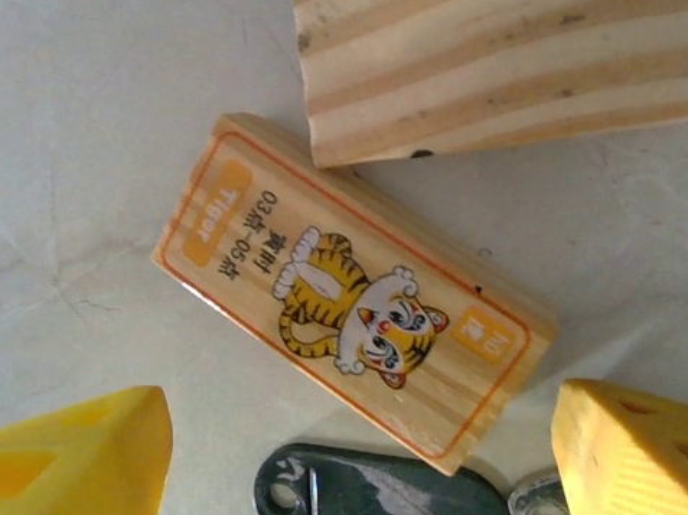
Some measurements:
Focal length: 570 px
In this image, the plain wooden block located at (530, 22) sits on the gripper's right.
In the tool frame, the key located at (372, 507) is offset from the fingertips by 0.2 cm to the right, 2.2 cm down and 0.1 cm back.
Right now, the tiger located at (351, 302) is 2.2 cm from the gripper tips.
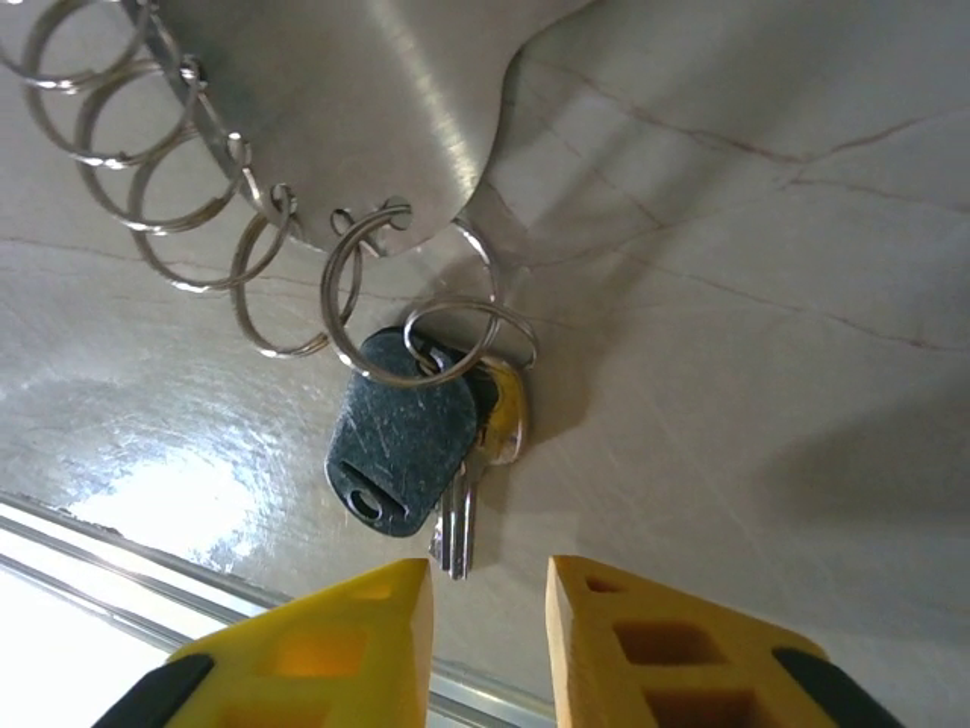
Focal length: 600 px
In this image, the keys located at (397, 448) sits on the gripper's left.
